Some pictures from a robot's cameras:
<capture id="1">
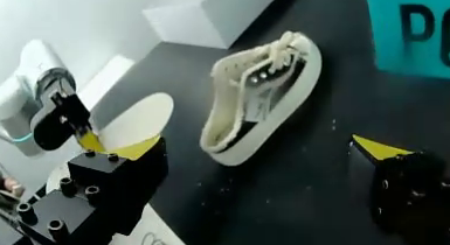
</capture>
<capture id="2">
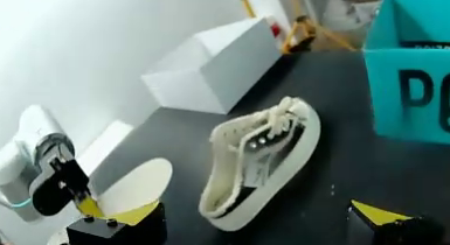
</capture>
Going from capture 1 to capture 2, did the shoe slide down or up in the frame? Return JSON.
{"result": "down"}
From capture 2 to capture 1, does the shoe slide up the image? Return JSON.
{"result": "yes"}
